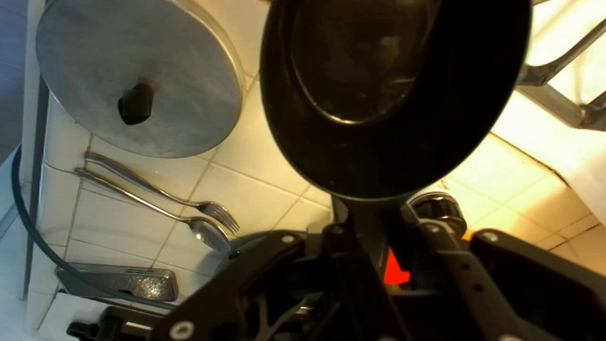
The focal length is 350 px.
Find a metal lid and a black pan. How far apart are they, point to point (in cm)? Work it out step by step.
Metal lid: pixel (142, 67), depth: about 26.4 cm
Black pan: pixel (390, 71), depth: about 16.0 cm
Gap in the image plane: about 16.7 cm
Depth gap = 26.4 - 16.0 = 10.4 cm
Total distance = sqrt(gap in the image plane^2 + depth gap^2) = sqrt(16.7^2 + 10.4^2) = 19.7 cm
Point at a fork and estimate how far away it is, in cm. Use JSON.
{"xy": [209, 207], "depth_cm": 41.4}
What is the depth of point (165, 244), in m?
0.47
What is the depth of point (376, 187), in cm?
14.0
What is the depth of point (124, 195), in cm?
39.0
